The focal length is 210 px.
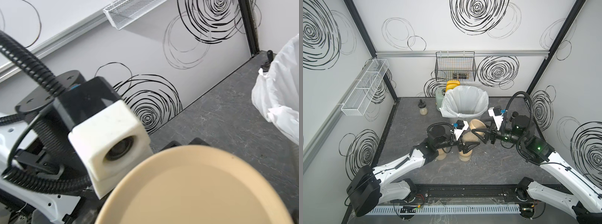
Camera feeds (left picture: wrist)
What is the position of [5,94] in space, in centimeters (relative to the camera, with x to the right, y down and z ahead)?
(-38.1, -4.8, 66.8)

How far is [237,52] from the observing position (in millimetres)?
834

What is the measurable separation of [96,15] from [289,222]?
658mm

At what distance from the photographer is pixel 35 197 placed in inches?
17.42

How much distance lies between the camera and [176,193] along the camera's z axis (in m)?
0.09

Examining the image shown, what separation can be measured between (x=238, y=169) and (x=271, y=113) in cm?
13.9

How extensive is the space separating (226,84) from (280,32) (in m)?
0.27

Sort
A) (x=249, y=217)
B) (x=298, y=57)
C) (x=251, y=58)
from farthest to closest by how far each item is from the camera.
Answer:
(x=251, y=58) → (x=298, y=57) → (x=249, y=217)

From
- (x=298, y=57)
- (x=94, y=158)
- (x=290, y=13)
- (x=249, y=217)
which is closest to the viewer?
(x=249, y=217)

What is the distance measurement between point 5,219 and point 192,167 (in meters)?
0.95

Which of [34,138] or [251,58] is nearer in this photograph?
[34,138]

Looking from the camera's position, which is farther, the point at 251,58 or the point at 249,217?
the point at 251,58

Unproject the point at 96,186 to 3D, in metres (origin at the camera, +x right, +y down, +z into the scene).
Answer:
(-0.027, 0.039, 0.128)

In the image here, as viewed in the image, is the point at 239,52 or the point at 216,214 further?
the point at 239,52

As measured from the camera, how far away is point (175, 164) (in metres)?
0.10

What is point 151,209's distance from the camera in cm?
9.0

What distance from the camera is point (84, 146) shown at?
109mm

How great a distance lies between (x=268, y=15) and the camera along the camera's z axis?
69.3 centimetres

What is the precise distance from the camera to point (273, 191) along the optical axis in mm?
81

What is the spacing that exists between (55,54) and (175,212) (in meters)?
0.67

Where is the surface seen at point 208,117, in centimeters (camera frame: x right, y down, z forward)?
(20.3, 1.7, 68.1)

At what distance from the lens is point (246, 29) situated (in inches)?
31.55

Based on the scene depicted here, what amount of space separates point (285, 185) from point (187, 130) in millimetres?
339
